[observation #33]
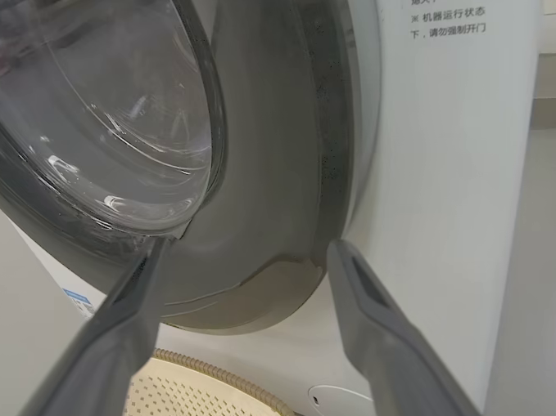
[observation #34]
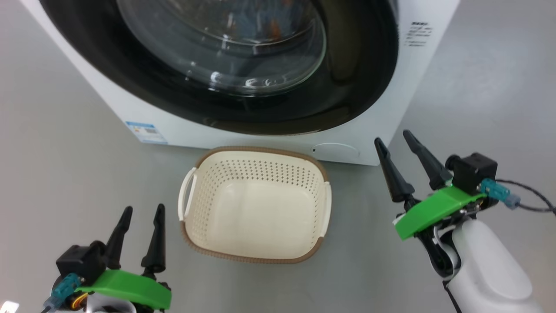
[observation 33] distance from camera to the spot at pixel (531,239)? around 660mm
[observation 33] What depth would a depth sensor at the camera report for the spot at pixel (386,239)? around 255mm
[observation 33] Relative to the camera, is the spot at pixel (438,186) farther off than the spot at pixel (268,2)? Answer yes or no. yes
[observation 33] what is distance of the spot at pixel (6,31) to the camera around 333mm
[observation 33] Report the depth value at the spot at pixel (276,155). around 190mm
